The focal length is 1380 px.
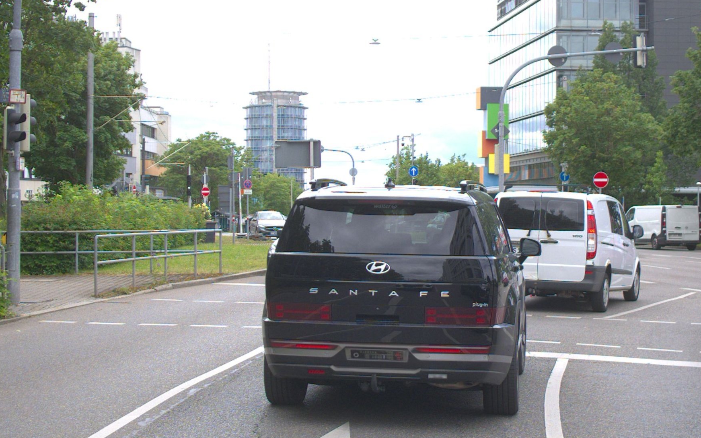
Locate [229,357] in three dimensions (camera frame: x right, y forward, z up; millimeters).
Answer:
(-1235, 14045, -1402)

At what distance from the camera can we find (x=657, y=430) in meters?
10.0

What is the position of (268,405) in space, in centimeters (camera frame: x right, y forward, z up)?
(-60, 1006, -135)

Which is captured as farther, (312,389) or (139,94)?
(139,94)

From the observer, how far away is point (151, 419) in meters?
9.95

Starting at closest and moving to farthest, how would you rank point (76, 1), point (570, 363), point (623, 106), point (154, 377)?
point (154, 377), point (570, 363), point (76, 1), point (623, 106)

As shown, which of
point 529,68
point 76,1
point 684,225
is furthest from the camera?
point 684,225

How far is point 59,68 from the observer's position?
53.0 metres

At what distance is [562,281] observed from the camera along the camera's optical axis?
20964 millimetres

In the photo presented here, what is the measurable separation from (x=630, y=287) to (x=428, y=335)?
14514mm

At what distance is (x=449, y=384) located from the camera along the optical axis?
9.10 metres

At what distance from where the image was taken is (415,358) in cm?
913

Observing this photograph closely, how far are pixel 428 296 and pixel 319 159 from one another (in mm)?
35767

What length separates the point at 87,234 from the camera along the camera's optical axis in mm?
29051

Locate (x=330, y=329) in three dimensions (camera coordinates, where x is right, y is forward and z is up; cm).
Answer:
(-13, 924, -73)

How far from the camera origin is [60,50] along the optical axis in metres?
51.5

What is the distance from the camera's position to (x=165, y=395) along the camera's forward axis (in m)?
11.2

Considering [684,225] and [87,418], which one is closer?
[87,418]

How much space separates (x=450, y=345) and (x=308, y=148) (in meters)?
36.0

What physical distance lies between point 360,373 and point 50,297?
13877mm

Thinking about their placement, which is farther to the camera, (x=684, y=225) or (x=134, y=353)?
(x=684, y=225)

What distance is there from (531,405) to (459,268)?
2.21 meters

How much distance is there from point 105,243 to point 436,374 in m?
21.3
